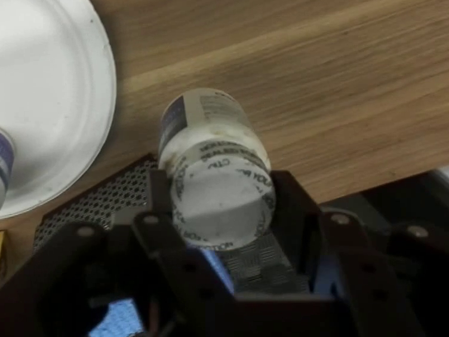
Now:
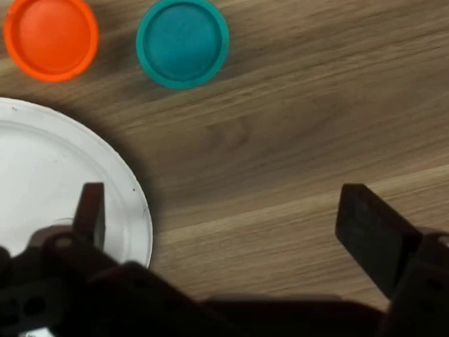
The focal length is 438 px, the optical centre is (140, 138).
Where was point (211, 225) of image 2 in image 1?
[176, 68]
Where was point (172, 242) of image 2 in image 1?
[137, 90]
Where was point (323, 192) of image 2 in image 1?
[293, 23]
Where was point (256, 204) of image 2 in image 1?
[223, 41]
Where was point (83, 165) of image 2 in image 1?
[35, 2]
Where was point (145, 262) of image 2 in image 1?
[110, 108]
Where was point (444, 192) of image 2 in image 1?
[410, 17]
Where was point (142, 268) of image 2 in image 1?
on the gripper
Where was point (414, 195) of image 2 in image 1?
[381, 23]
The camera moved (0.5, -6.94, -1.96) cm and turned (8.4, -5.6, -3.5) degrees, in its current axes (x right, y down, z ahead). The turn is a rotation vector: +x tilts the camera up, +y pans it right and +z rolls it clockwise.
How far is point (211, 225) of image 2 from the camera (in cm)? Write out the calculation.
Same point in image 1: (176, 68)
Lens distortion: small
Corrected for the turn = (176, 68) rotated by (-8.4, 5.6, 3.5) degrees = (221, 136)
Parallax in y = 136 - 225 = -89 px
Pixels from centre = 136 - 138 = -2 px
Depth = (focal length * move down - pixels from centre * move ahead) / parallax = (438 * (-6.94) - (-2) * (-1.96)) / (-89) = (-3039.72 - 3.92) / (-89) = -3043.64 / (-89) = 34.2 cm
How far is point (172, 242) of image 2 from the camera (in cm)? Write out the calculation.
Same point in image 1: (137, 90)
Lens distortion: small
Corrected for the turn = (137, 90) rotated by (-8.4, 5.6, 3.5) degrees = (181, 156)
Parallax in y = 156 - 242 = -86 px
Pixels from centre = 156 - 138 = 18 px
Depth = (focal length * move down - pixels from centre * move ahead) / parallax = (438 * (-6.94) - 18 * (-1.96)) / (-86) = (-3039.72 - (-35.28)) / (-86) = -3004.44 / (-86) = 34.9 cm
